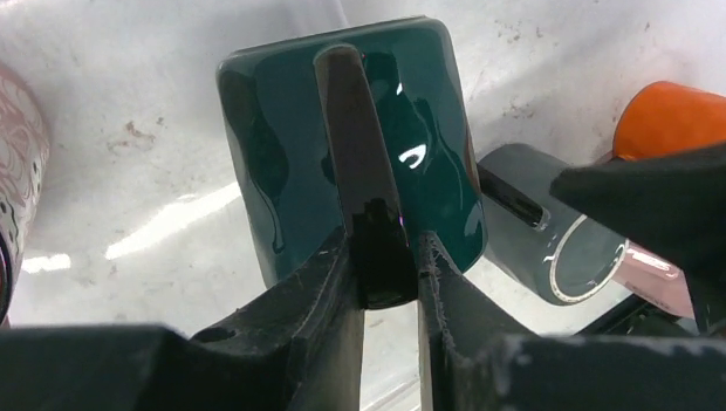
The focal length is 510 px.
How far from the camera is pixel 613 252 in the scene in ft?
1.047

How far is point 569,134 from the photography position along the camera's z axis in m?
0.382

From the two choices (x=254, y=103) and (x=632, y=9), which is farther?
(x=632, y=9)

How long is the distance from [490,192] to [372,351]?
15.7 centimetres

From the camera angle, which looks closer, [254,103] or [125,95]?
[254,103]

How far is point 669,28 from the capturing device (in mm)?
381

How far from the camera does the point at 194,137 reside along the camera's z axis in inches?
10.59

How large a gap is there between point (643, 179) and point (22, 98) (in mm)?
257

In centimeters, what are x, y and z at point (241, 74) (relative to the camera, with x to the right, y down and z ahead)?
(-3.6, -3.9, 15.2)

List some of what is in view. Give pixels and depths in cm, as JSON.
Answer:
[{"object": "dark green mug", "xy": [435, 148], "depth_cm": 16.4}]

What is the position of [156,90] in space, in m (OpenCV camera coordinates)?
(-0.100, -0.056, 0.253)

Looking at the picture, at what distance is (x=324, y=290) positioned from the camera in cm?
9.7

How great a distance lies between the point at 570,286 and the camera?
314 millimetres

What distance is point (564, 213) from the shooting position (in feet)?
0.954

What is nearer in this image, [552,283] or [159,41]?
[159,41]

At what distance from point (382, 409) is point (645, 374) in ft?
1.364

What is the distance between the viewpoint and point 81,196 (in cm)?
25.9
